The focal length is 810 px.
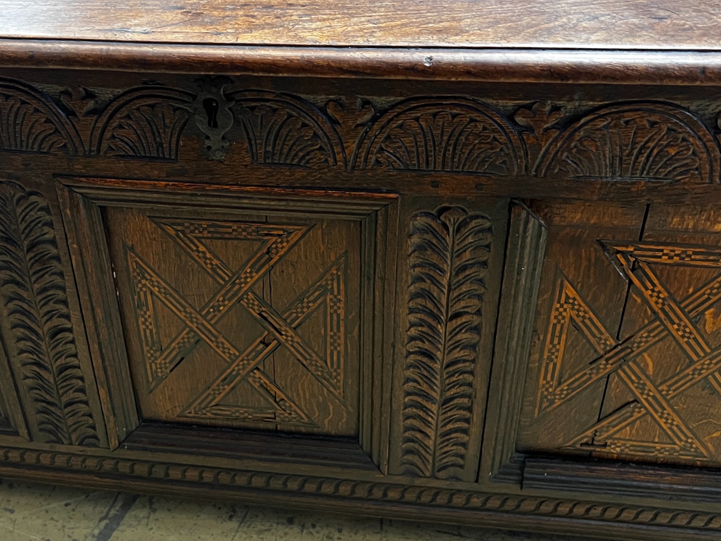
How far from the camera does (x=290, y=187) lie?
1.04m

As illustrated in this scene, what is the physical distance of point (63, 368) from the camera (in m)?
1.25

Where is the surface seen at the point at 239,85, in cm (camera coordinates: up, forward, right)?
(22, 95, -14)

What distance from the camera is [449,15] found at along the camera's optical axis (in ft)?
3.22

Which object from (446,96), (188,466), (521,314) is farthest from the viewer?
(188,466)

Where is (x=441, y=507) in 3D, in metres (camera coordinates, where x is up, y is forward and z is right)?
(-0.39, 1.34, 0.13)

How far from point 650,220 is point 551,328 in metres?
0.20

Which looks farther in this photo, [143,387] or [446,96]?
[143,387]

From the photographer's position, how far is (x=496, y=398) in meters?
1.20

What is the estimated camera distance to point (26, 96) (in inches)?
38.9

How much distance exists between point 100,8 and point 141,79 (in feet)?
0.41

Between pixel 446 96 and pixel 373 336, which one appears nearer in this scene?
pixel 446 96

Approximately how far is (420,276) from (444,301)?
0.05 meters

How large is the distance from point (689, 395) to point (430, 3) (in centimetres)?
66

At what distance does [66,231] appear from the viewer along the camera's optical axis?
110 cm

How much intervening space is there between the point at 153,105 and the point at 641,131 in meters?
0.58

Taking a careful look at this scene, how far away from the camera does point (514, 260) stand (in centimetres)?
107

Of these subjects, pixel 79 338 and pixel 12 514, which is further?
pixel 12 514

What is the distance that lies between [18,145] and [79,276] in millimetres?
213

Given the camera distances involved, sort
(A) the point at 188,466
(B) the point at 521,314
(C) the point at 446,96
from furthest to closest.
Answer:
(A) the point at 188,466 > (B) the point at 521,314 > (C) the point at 446,96

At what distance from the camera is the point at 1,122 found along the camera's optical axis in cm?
101

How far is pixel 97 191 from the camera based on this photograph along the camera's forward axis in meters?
1.06

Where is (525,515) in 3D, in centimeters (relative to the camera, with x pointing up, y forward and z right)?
(-40, 133, 26)
